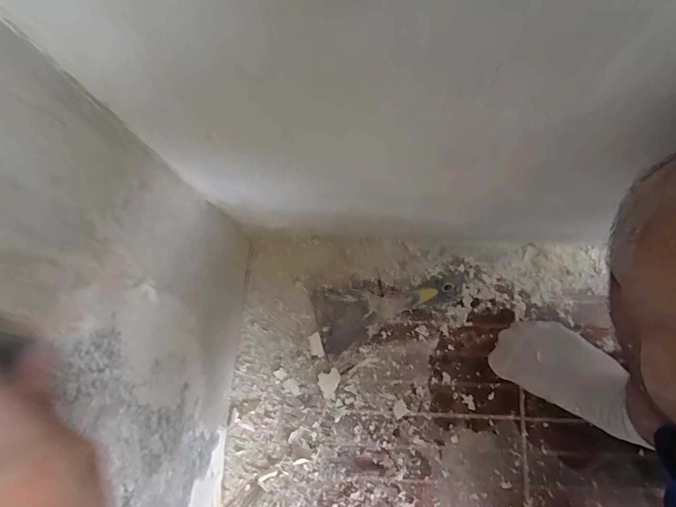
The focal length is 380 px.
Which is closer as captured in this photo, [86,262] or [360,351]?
[86,262]

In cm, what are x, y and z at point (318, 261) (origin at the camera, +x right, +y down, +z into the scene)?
(-2.6, 1.1, 55.7)

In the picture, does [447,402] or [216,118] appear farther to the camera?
[447,402]

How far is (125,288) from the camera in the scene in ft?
0.980

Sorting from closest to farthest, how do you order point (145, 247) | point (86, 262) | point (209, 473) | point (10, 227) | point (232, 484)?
1. point (10, 227)
2. point (86, 262)
3. point (145, 247)
4. point (209, 473)
5. point (232, 484)

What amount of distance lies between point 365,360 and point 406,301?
0.327 ft

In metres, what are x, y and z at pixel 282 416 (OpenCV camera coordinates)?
(-0.072, 0.218, 0.518)

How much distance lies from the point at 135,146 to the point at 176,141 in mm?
28

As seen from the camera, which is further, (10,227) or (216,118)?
(216,118)

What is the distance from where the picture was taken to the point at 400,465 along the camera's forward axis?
1.618 ft

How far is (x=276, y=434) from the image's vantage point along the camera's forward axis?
513 millimetres

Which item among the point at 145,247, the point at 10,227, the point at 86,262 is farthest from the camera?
the point at 145,247

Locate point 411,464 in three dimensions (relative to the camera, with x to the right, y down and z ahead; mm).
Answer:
(97, 276, 492)

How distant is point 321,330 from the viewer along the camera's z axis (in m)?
0.538

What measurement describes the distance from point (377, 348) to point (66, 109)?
419 millimetres

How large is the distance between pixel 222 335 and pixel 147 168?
25.7cm

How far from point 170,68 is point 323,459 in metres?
0.471

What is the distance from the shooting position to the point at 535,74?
193 millimetres

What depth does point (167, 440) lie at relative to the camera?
0.361 meters

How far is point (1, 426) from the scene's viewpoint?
13.1 centimetres

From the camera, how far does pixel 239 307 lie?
1.812 ft

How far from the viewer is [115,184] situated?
281mm

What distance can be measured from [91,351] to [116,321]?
0.028 metres
